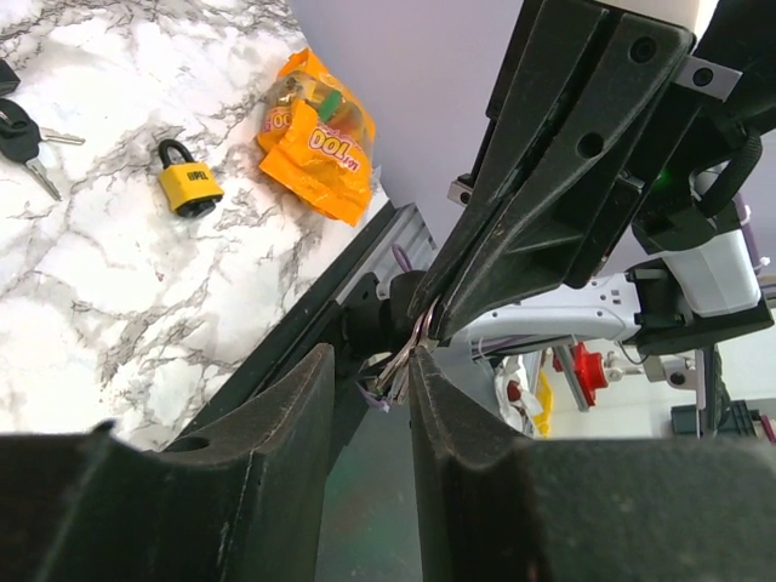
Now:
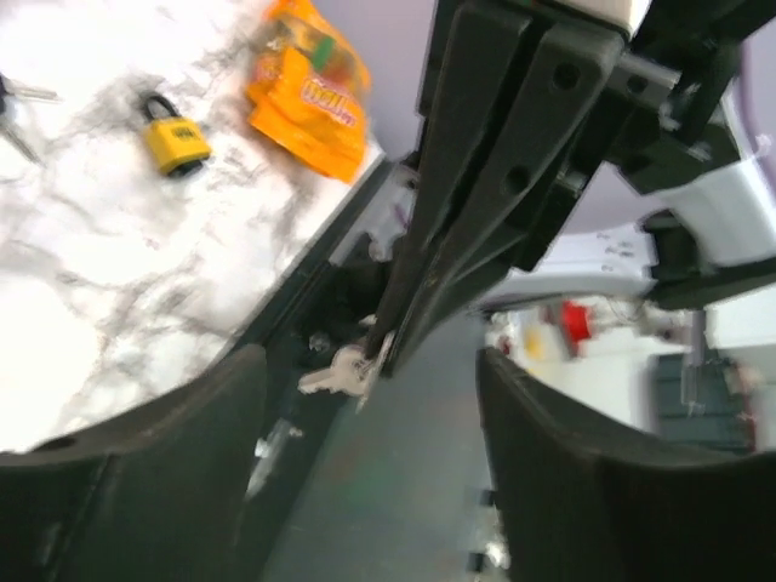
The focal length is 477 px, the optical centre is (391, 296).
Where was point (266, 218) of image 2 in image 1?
[274, 258]
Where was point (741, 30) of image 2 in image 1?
moved
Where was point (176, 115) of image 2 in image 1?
[193, 161]
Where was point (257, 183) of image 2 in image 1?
[266, 225]
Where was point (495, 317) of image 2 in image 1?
[505, 360]
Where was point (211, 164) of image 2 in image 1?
[224, 206]
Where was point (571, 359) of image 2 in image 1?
[588, 409]
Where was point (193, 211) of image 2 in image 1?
[204, 249]
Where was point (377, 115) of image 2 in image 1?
[385, 165]
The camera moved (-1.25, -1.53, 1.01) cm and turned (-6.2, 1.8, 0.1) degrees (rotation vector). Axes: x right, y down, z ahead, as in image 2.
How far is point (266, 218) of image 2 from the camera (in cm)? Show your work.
In image 1: (274, 258)
Lens distortion: small
Corrected for the turn = (274, 258) rotated by (6.2, -1.8, -0.1) degrees = (256, 205)
Parallax in y = 205 - 218 = -13 px
Pixels from centre = 205 - 296 = -91 px
Depth = (focal length × move down - pixels from centre × move ahead) / parallax = (477 × (-1.53) - (-91) × 1.01) / (-13) = (-729.81 - (-91.91)) / (-13) = -637.9 / (-13) = 49.1 cm
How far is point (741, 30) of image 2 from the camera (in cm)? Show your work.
In image 1: it moved, so can't triangulate
Depth ≈ 20.2 cm
